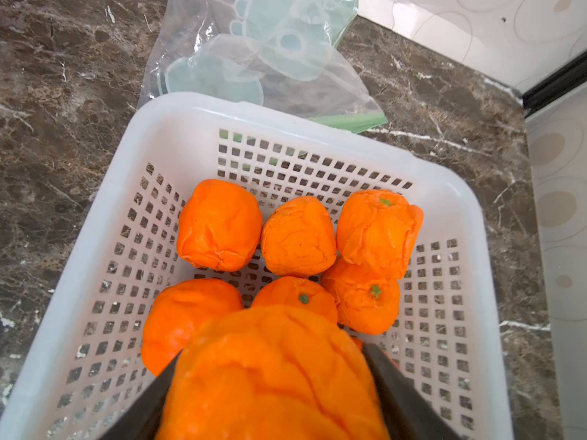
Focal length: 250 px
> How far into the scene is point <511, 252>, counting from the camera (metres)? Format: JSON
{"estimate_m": 0.347}
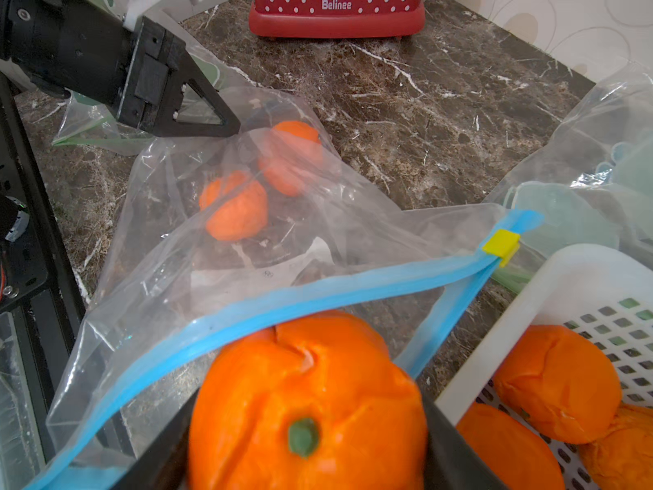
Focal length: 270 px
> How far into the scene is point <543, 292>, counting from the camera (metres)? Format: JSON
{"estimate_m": 0.185}
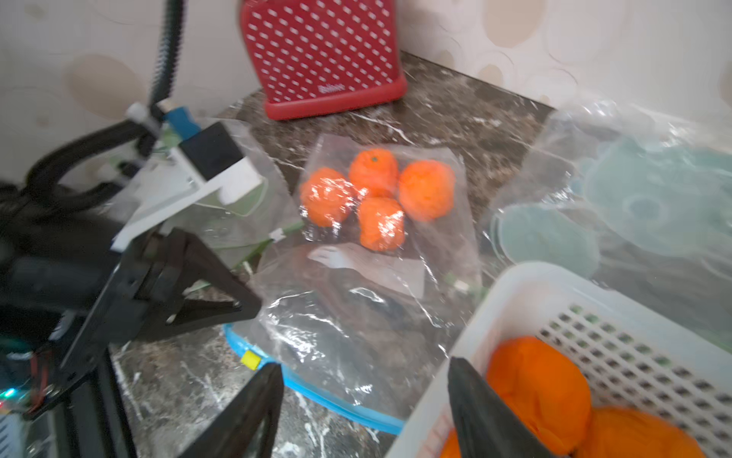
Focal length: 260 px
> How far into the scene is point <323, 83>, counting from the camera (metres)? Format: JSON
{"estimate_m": 0.450}
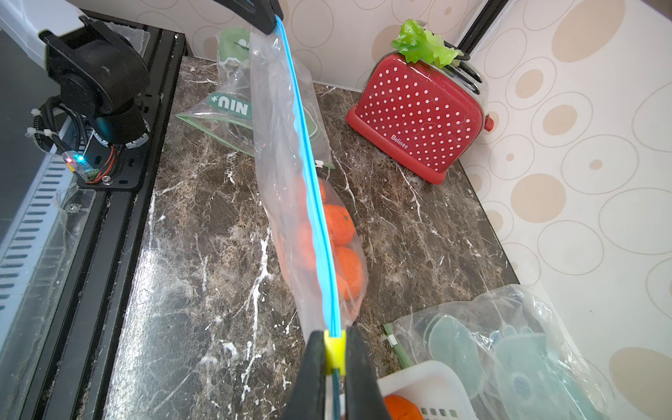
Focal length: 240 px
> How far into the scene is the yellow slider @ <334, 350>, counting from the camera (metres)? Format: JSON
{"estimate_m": 0.084}
